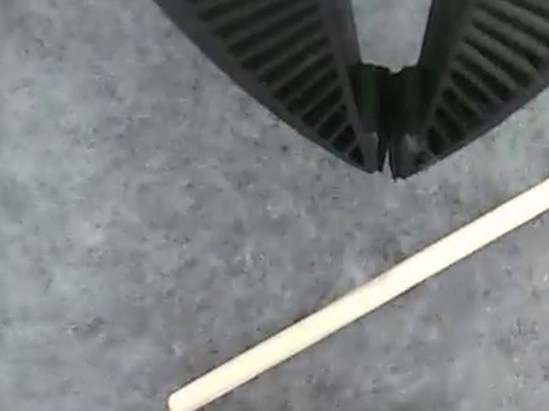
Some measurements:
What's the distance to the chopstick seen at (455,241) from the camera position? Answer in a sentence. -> The estimated depth of the chopstick seen at (455,241) from the camera is 14.5 cm.
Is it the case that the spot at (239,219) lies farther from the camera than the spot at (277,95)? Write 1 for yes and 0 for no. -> 1
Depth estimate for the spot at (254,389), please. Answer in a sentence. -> The z-distance from the camera to the spot at (254,389) is 15.8 cm.
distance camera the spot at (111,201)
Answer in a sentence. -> In this image, the depth of the spot at (111,201) is roughly 15.5 cm.
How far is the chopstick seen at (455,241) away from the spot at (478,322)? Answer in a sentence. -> Measured point to point, the chopstick seen at (455,241) and the spot at (478,322) are 2.2 cm apart.
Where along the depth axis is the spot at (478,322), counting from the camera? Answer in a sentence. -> The spot at (478,322) lies at roughly 15.3 cm from the camera.
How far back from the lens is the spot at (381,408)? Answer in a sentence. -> Measured from the camera, the spot at (381,408) is 15.6 cm away.
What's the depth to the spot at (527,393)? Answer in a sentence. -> Relative to the camera, the spot at (527,393) sits at a depth of 15.4 cm.
